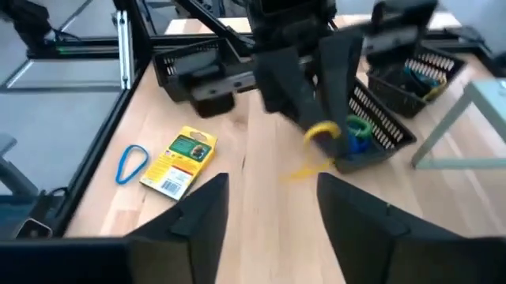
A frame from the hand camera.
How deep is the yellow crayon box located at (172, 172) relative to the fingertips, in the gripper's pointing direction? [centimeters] 23.9 centimeters
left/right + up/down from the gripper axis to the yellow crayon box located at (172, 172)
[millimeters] left: 127 millimeters and down: 121 millimeters
